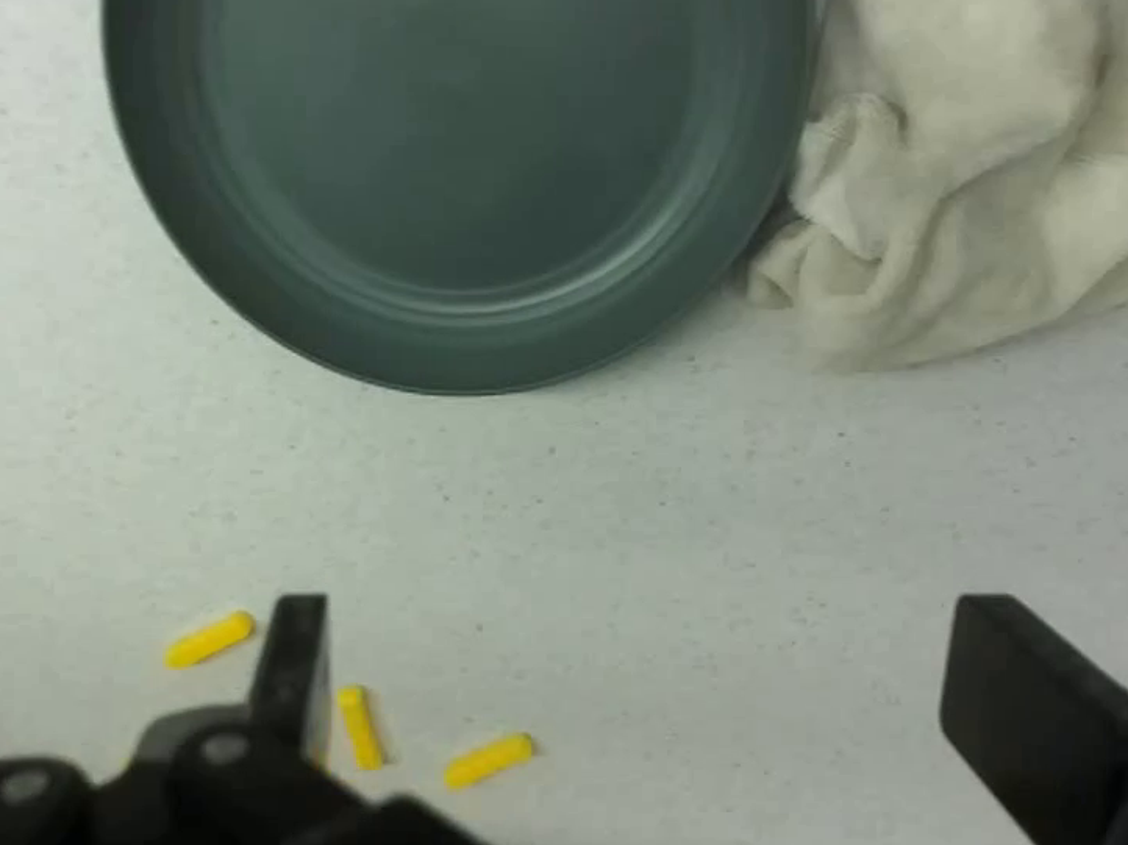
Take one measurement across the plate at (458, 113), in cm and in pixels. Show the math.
Real span ≈ 24.9 cm
Edge pixels: (130, 156), (791, 156)
Span in pixels = 791 − 130 = 661 px
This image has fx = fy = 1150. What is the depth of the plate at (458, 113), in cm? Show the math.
Depth = focal length × real span / span in pixels = 1150 × 24.9 / 661 = 43.3 cm
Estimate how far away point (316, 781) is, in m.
0.111
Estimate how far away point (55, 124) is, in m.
0.478
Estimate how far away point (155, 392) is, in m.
0.540
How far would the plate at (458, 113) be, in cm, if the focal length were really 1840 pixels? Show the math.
Depth = focal length × real span / span in pixels = 1840 × 24.9 / 661 = 69.3 cm
